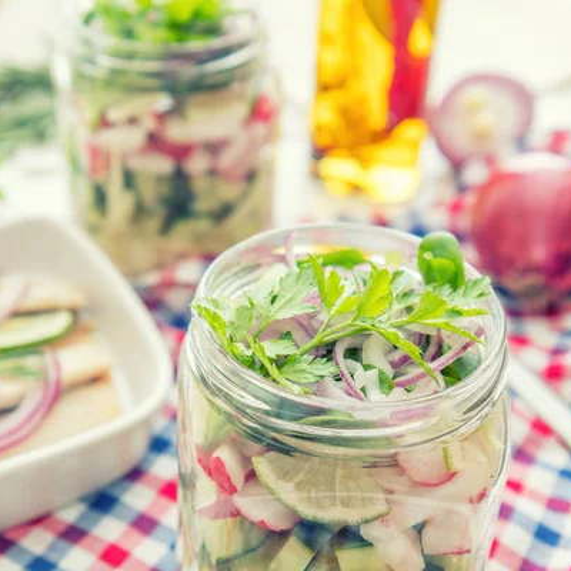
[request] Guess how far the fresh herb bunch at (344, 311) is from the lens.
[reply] 37.4 centimeters.
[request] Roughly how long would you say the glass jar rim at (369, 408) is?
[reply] 8.1 centimeters.
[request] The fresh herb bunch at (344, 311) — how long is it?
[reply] 7.2 centimeters.
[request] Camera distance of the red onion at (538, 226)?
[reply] 54.7 centimeters.
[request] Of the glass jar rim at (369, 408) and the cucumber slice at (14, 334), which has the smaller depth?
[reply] The glass jar rim.
